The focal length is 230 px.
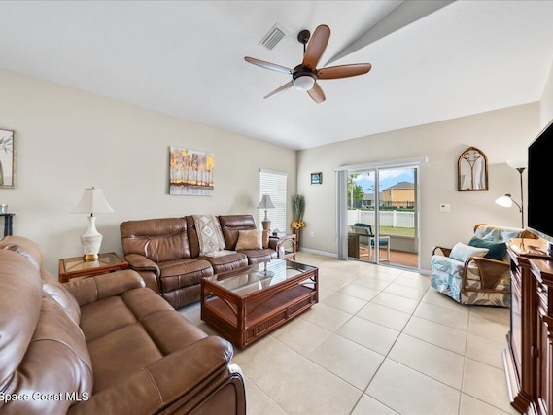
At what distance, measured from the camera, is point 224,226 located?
3.90m

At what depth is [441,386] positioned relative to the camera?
1613mm

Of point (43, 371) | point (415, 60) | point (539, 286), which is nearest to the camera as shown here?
point (43, 371)

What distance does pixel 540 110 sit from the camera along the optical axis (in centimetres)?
311

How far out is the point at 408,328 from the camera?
2.31 meters

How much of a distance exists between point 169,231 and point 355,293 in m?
2.78

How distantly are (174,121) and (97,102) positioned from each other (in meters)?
1.01

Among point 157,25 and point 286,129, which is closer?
point 157,25

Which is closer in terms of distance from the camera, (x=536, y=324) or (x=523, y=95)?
(x=536, y=324)

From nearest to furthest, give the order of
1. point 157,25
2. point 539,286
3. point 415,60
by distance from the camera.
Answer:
point 539,286 → point 157,25 → point 415,60

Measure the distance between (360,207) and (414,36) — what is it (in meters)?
3.37

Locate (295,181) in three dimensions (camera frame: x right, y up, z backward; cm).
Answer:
(49, 70, -600)

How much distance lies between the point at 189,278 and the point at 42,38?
2.62m

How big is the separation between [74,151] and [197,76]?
181cm

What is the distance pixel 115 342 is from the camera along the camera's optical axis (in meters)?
1.24

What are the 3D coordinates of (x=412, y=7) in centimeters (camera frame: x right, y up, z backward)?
(107, 158, -183)

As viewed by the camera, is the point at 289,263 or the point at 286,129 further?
the point at 286,129

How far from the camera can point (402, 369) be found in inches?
69.2

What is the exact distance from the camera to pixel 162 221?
3.22 metres

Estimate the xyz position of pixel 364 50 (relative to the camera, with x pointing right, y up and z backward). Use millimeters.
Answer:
(807, 1457, -2119)

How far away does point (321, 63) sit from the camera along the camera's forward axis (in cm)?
239

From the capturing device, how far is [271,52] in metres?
2.17

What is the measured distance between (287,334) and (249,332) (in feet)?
1.32
